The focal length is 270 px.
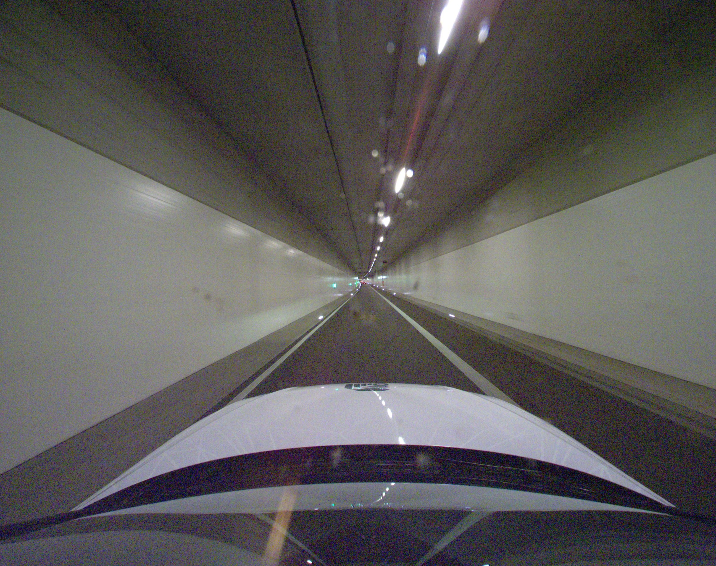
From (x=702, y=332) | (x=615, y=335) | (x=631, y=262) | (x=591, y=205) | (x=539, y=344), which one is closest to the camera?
(x=702, y=332)

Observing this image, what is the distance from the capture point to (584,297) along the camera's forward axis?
18.2ft

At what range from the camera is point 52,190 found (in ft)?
8.56

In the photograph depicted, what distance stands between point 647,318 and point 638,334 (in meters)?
0.32

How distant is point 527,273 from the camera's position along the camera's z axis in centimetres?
748

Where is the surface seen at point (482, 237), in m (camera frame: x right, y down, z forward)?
(4.61, -1.67, 10.34)

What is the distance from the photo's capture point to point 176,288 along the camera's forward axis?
424cm

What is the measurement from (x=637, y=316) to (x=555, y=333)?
2.09 metres

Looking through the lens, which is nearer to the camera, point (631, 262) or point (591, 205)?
point (631, 262)

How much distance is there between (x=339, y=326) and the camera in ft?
31.8

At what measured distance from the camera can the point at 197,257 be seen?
15.8 ft

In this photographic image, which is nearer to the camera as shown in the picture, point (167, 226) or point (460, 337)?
point (167, 226)

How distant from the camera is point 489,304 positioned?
32.6 feet

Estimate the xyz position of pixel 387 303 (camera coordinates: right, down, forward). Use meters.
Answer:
(1.87, 1.65, 20.08)

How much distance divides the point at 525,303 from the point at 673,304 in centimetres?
375

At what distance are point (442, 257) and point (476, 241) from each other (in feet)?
16.5

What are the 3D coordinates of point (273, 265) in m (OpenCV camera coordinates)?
(-2.88, -0.51, 8.61)

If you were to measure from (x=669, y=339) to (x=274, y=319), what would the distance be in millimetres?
8728

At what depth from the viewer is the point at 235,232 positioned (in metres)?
6.21

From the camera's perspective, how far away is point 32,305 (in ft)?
7.97

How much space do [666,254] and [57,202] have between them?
25.2 ft

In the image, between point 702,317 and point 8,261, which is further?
point 702,317

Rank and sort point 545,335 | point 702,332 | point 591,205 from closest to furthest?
point 702,332 → point 591,205 → point 545,335
